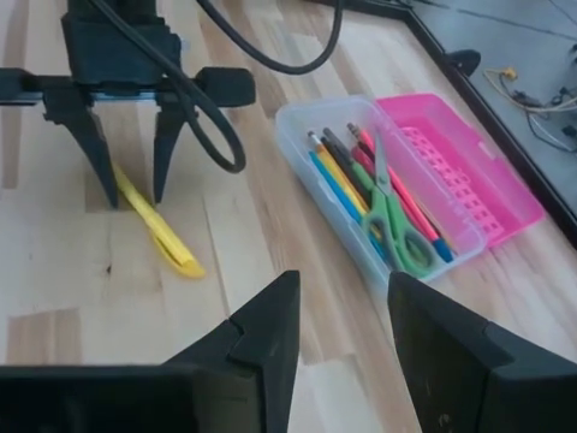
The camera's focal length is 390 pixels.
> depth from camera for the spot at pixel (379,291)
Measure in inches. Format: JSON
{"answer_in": 13.4}
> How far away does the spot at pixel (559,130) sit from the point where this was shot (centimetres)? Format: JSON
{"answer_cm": 271.5}
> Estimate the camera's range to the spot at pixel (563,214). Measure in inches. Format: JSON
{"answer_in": 19.2}
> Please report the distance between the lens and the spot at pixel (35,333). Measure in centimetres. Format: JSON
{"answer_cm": 24.3}
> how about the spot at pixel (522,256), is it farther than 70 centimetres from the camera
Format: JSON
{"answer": false}
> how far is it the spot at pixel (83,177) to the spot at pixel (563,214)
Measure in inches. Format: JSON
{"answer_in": 21.6}
